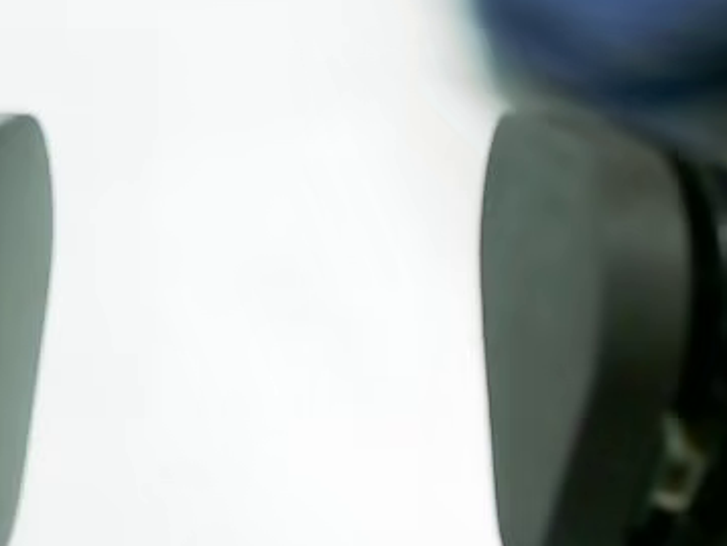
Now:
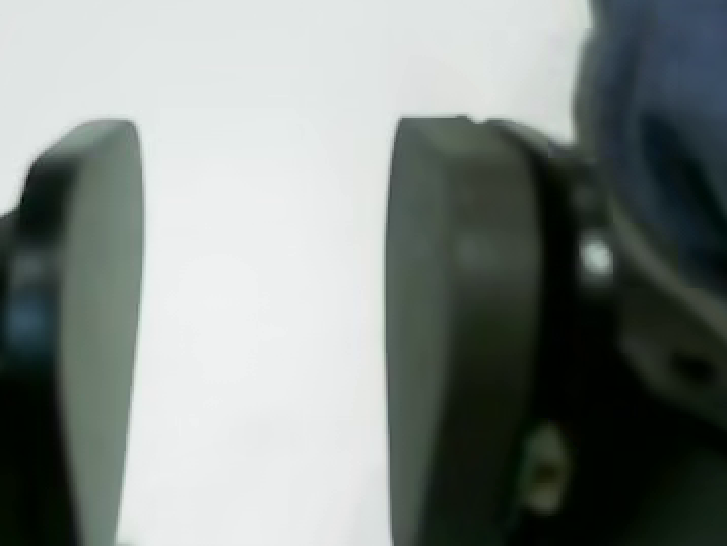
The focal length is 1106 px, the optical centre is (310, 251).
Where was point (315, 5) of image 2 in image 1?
[202, 17]
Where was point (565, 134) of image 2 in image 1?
[462, 39]
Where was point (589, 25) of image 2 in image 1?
out of view
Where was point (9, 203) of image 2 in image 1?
out of view
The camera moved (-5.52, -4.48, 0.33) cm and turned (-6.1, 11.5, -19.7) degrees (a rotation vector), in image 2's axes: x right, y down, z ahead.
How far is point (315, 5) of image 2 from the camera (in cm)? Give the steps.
Same point in image 1: (202, 17)
Lens distortion: small
Without the rotation = (202, 17) rotated by (6.1, -11.5, 19.7) degrees = (81, -181)
Parallax in x = 81 − 315 = -234 px
Pixels from centre = 81 − 310 = -229 px
Depth = (focal length × move right − pixels from centre × move ahead) ÷ parallax = (1106 × (-5.52) − (-229) × 0.33) ÷ (-234) = (-6105.12 − (-75.57)) ÷ (-234) = -6029.55 ÷ (-234) = 25.8 cm
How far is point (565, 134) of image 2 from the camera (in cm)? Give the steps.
Same point in image 1: (462, 39)
Lens distortion: small
Without the rotation = (462, 39) rotated by (6.1, -11.5, 19.7) degrees = (328, -53)
Parallax in x = 328 − 565 = -237 px
Pixels from centre = 328 − 310 = 18 px
Depth = (focal length × move right − pixels from centre × move ahead) ÷ parallax = (1106 × (-5.52) − 18 × 0.33) ÷ (-237) = (-6105.12 − 5.94) ÷ (-237) = -6111.06 ÷ (-237) = 25.8 cm
